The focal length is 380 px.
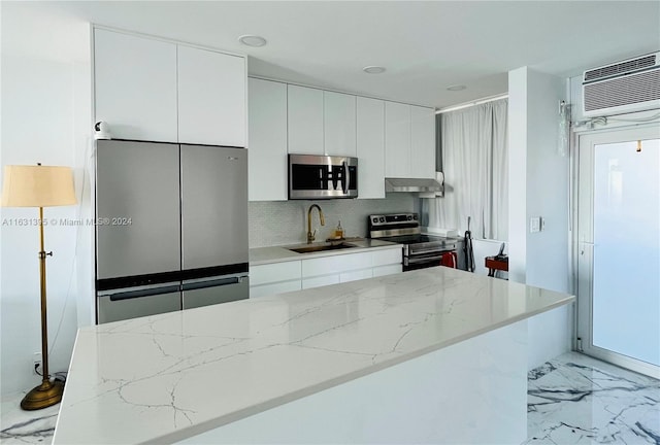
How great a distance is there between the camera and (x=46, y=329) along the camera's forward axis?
279 centimetres

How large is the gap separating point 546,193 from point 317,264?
2.07m

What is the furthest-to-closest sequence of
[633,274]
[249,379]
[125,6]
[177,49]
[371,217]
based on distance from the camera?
[371,217] > [633,274] > [177,49] > [125,6] > [249,379]

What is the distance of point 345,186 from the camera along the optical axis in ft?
12.5

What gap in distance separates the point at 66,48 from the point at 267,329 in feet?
8.38

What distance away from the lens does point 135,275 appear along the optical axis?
238cm

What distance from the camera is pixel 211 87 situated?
104 inches

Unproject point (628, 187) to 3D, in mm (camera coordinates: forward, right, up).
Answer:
(3188, 2496, 289)

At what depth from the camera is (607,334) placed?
337 centimetres

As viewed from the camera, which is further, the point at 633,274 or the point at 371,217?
the point at 371,217

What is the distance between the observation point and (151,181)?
94.4 inches

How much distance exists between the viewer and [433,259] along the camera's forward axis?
4074 mm

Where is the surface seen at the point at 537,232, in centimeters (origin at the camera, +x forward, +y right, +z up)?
(323, 176, -8)

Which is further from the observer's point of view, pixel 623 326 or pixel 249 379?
pixel 623 326

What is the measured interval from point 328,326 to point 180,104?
1.86 m

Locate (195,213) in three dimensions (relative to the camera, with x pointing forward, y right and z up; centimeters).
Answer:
(256, -90, 6)

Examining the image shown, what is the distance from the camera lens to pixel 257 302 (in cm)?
187

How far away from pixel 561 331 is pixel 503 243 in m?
0.98

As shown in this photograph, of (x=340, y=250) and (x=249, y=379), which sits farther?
(x=340, y=250)

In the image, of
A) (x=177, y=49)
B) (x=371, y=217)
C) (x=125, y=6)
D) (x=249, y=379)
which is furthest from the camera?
(x=371, y=217)

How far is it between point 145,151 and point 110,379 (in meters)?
1.63

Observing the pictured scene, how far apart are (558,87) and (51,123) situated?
13.7 ft

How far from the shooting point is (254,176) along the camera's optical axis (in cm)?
338
